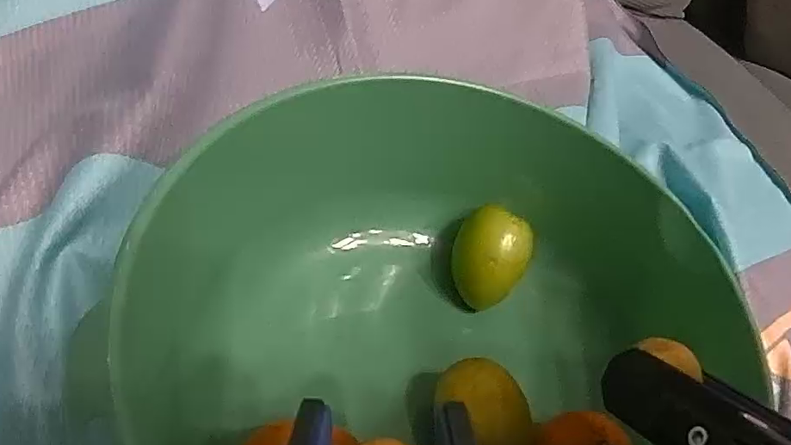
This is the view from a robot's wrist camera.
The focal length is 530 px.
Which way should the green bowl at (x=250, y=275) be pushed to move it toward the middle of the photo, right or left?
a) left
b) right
b)
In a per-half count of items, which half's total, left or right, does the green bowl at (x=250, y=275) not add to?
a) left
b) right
b)
